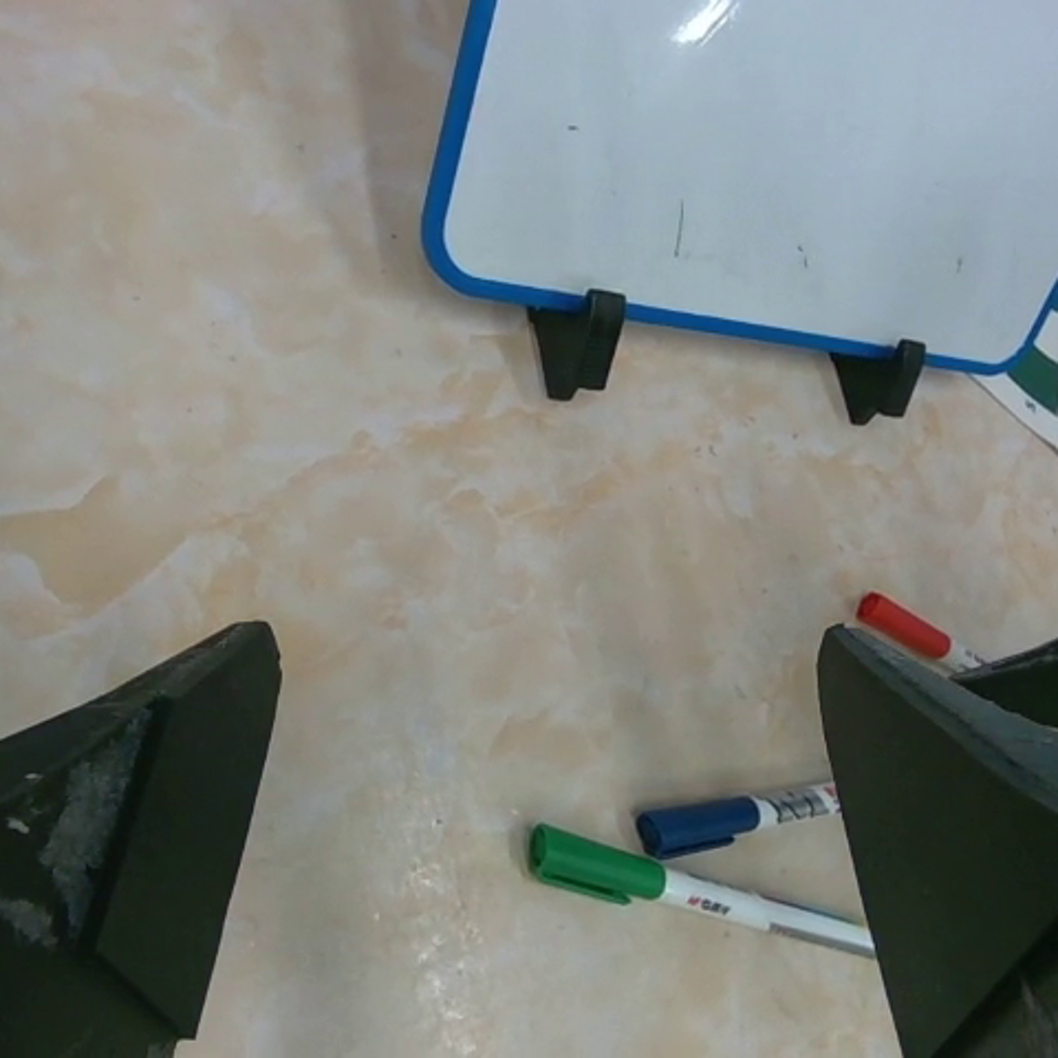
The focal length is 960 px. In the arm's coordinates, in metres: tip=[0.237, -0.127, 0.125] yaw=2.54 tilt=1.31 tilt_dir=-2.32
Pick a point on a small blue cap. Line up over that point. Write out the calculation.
Small blue cap: pixel (691, 827)
Spot straight below the gripper: (316, 760)
Gap right in the image ≈ 0.112 m
Gap up in the image ≈ -0.011 m
Image right, in the arm's axes = (cos(yaw), sin(yaw)) = (cos(2.54), sin(2.54)) = (-0.824, 0.566)
Image up, in the arm's axes = (-sin(yaw), cos(yaw)) = (-0.566, -0.824)
Move = gap right × image right + gap up × image up = 0.112 × (-0.824, 0.566) + (-0.011) × (-0.566, -0.824) = (-0.086, 0.072) m
New position = tip + move = (0.237, -0.127) + (-0.086, 0.072) = (0.151, -0.055) m
Length of the move = √((-0.086)² + 0.072²) = 0.112 m
Lined up before moving (within 0.02 m)? 0.112 ≥ 0.02, so no
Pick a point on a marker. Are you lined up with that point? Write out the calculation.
Marker: pixel (580, 865)
Spot straight below the gripper: (316, 760)
Gap right in the image ≈ 0.073 m
Gap up in the image ≈ -0.024 m
Image right, in the arm's axes = (cos(yaw), sin(yaw)) = (cos(2.54), sin(2.54)) = (-0.824, 0.566)
Image up, in the arm's axes = (-sin(yaw), cos(yaw)) = (-0.566, -0.824)
Move = gap right × image right + gap up × image up = 0.073 × (-0.824, 0.566) + (-0.024) × (-0.566, -0.824) = (-0.047, 0.061) m
New position = tip + move = (0.237, -0.127) + (-0.047, 0.061) = (0.190, -0.066) m
Length of the move = √((-0.047)² + 0.061²) = 0.077 m
Lined up (within 0.02 m)? 0.077 ≥ 0.02, so no
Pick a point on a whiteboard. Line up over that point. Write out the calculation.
Whiteboard: pixel (818, 170)
Spot straight below the gripper: (316, 760)
Gap right in the image ≈ 0.134 m
Gap up in the image ≈ 0.199 m
Image right, in the arm's axes = (cos(yaw), sin(yaw)) = (cos(2.54), sin(2.54)) = (-0.824, 0.566)
Image up, in the arm's axes = (-sin(yaw), cos(yaw)) = (-0.566, -0.824)
Move = gap right × image right + gap up × image up = 0.134 × (-0.824, 0.566) + 0.199 × (-0.566, -0.824) = (-0.223, -0.088) m
New position = tip + move = (0.237, -0.127) + (-0.223, -0.088) = (0.014, -0.215) m
Length of the move = √((-0.223)² + (-0.088)²) = 0.240 m
Lined up before moving (within 0.02 m)? 0.240 ≥ 0.02, so no
